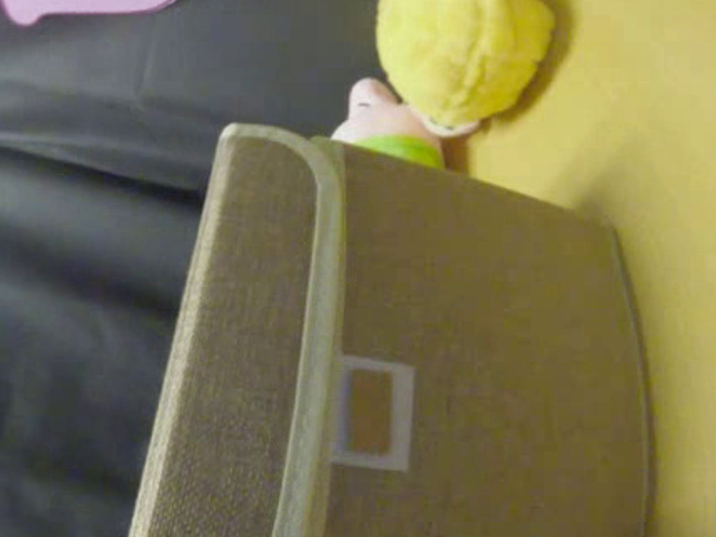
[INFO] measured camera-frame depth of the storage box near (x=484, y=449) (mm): 174
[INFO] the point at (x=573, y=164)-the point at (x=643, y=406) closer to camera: point at (x=643, y=406)
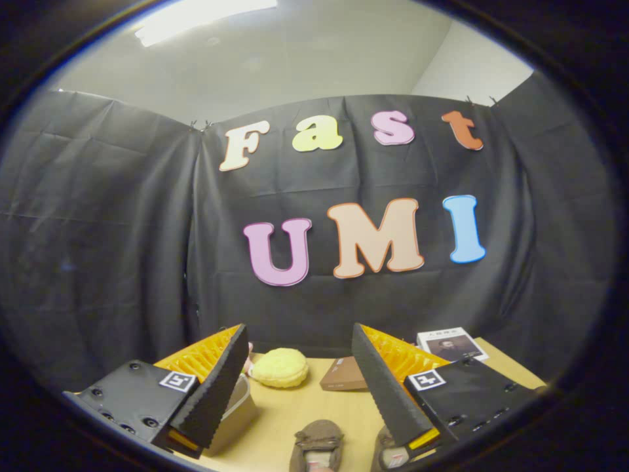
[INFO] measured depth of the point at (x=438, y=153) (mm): 797
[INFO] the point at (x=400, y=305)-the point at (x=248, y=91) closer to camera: point at (x=400, y=305)
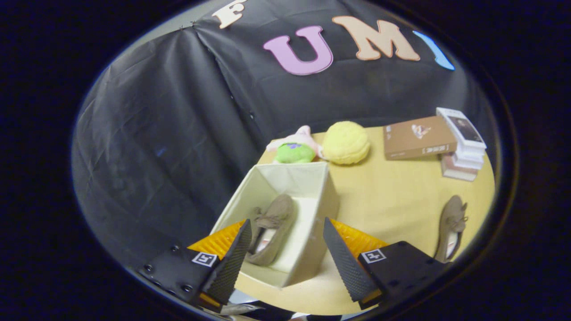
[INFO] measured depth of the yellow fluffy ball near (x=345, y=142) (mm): 405
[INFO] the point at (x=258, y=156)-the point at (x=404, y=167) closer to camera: point at (x=404, y=167)
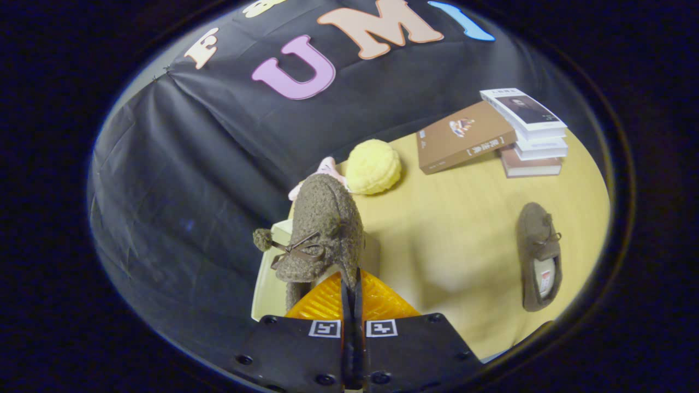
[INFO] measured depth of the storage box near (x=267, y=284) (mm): 306
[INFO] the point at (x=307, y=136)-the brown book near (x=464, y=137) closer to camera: brown book near (x=464, y=137)
